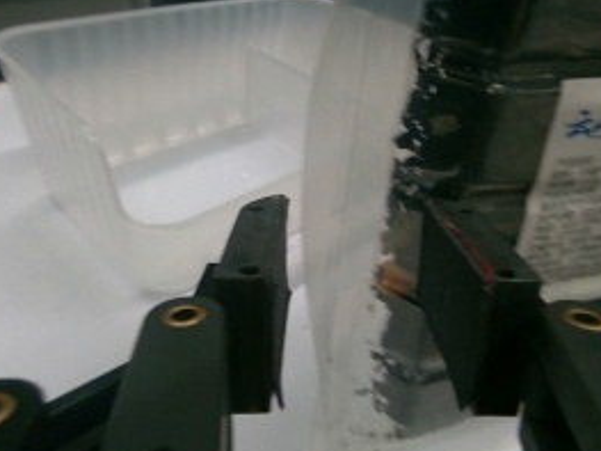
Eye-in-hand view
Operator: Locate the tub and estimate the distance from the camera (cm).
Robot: x=154, y=108, 33.1 cm
